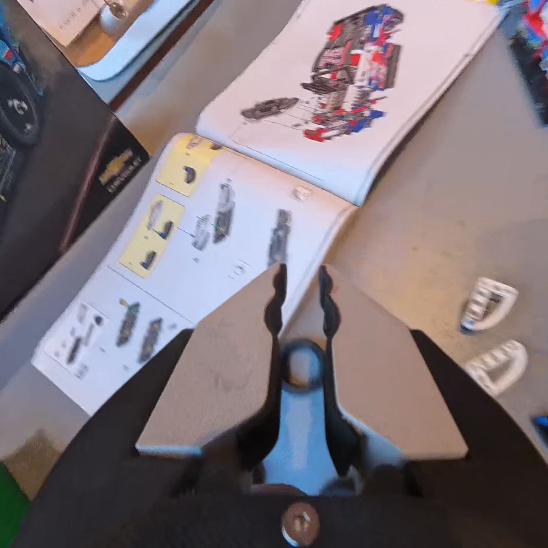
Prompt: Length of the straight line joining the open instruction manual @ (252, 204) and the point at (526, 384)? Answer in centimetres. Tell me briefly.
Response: They're about 24.4 cm apart.

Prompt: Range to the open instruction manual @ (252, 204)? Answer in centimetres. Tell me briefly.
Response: Somewhere near 27.8 cm.

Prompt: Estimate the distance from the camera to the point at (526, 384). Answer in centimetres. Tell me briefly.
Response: Depth: 20.3 cm.

